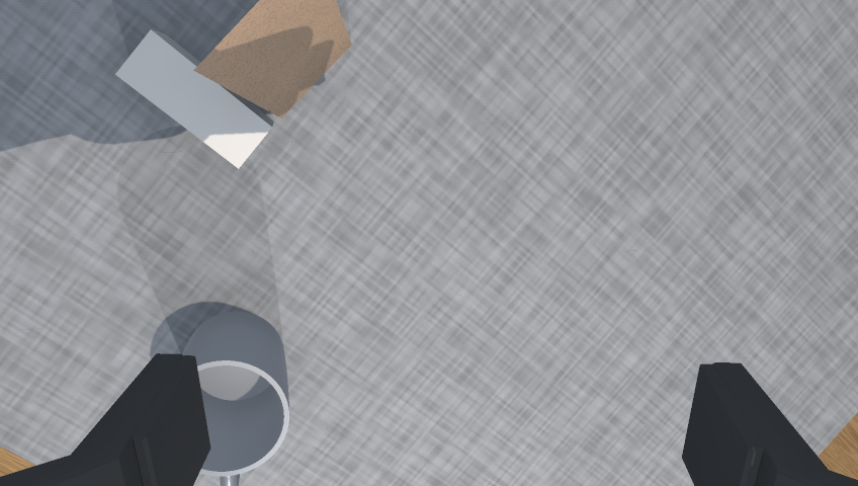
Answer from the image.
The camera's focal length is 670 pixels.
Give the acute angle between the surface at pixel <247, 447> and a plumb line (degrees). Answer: 1
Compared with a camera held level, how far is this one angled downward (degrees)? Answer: 72
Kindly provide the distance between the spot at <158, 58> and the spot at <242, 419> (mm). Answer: 240
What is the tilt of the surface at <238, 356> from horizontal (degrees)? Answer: 89
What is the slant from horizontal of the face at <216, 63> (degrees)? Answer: 77
